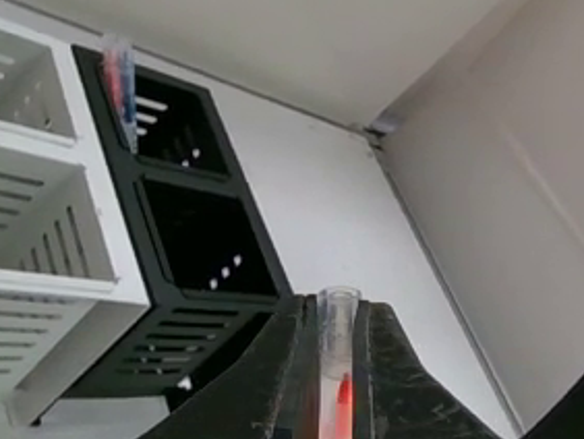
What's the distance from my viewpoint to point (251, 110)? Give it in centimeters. 89.2 cm
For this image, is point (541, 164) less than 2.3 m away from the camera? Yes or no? Yes
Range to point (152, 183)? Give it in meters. 0.469 m
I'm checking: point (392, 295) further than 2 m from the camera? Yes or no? No
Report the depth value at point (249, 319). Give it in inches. 18.8 in
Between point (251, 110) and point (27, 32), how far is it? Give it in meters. 0.425 m
